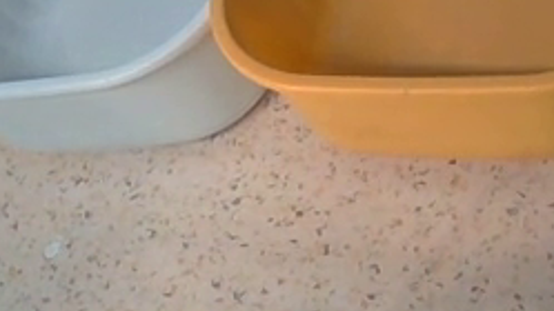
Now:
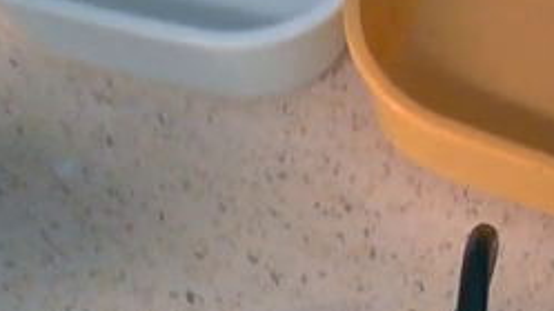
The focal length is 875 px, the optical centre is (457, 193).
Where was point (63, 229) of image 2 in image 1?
[52, 302]
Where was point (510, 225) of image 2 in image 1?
[460, 186]
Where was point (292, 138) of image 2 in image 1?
[243, 166]
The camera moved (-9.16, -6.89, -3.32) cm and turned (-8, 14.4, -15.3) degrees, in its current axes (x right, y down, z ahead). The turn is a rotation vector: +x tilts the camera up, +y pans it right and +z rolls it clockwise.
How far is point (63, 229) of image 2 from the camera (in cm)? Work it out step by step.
Match in image 1: (52, 302)
Lens distortion: small
Corrected for the turn = (52, 302) rotated by (8, -14.4, 15.3) degrees = (-257, 26)
Parallax in x = -257 - 63 = -320 px
Pixels from centre = -257 - 457 = -714 px
Depth = (focal length × move right - pixels from centre × move ahead) / parallax = (875 × (-9.16) - (-714) × (-3.32)) / (-320) = (-8015 - 2370.48) / (-320) = -10385.48 / (-320) = 32.5 cm
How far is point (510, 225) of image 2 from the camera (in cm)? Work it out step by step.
Match in image 1: (460, 186)
Lens distortion: small
Corrected for the turn = (460, 186) rotated by (8, -14.4, 15.3) degrees = (255, 32)
Parallax in x = 255 - 510 = -255 px
Pixels from centre = 255 - 457 = -202 px
Depth = (focal length × move right - pixels from centre × move ahead) / parallax = (875 × (-9.16) - (-202) × (-3.32)) / (-255) = (-8015 - 670.64) / (-255) = -8685.64 / (-255) = 34.1 cm
